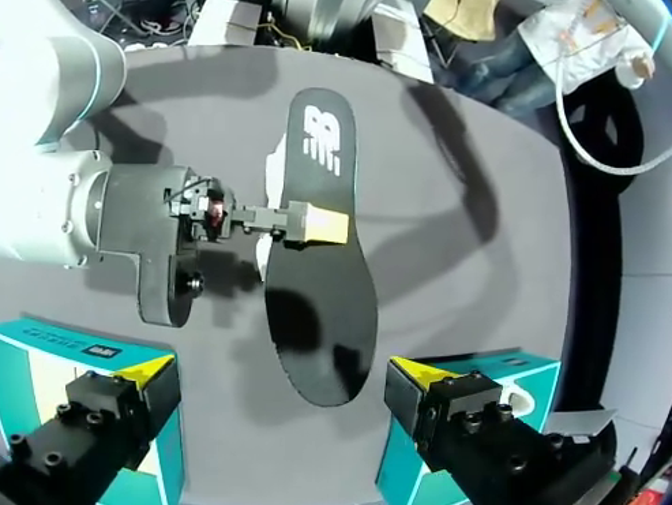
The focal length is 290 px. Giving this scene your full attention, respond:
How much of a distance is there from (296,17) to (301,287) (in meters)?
0.89

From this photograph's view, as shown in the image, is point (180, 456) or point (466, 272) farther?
point (466, 272)

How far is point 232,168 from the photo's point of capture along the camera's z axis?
451 mm

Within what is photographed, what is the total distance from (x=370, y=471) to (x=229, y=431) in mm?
308

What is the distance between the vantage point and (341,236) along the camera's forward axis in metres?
0.22

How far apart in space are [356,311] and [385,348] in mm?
316

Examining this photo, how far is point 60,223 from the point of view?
0.423ft

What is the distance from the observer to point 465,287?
55.8 cm

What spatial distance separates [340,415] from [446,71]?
6.451ft

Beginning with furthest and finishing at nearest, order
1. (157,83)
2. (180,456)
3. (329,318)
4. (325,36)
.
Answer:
(325,36) > (157,83) > (180,456) > (329,318)

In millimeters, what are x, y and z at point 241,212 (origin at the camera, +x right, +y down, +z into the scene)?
(-61, -27, 180)

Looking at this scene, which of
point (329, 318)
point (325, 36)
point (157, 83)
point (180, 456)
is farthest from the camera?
point (325, 36)

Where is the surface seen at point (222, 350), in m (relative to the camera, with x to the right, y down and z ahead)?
(-0.181, 0.160, 0.426)

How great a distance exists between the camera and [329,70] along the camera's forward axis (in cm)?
51.2

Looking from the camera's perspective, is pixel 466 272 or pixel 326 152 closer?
pixel 326 152

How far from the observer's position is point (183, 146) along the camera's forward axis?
429 mm

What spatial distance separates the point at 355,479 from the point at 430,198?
0.60 meters

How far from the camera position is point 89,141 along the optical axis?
14.70 inches

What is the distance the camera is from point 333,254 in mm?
218

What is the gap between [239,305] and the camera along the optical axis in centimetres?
44.0

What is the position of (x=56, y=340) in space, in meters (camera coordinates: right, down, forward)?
(-0.436, 0.141, 0.278)

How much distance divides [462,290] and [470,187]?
0.22 meters

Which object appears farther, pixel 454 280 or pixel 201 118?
pixel 454 280
